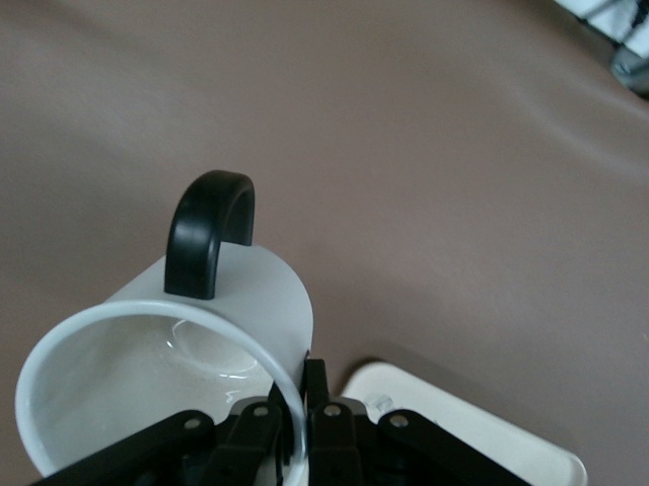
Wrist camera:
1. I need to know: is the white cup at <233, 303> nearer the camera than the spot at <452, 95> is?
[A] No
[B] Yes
[B] Yes
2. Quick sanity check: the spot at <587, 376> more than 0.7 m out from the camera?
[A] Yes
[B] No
[B] No
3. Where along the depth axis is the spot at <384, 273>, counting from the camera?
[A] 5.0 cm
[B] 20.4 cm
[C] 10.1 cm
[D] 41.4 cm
[D] 41.4 cm
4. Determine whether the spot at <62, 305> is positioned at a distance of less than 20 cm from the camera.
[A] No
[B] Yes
[A] No
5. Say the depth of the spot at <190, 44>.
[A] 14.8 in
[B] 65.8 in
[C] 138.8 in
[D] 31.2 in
[A] 14.8 in
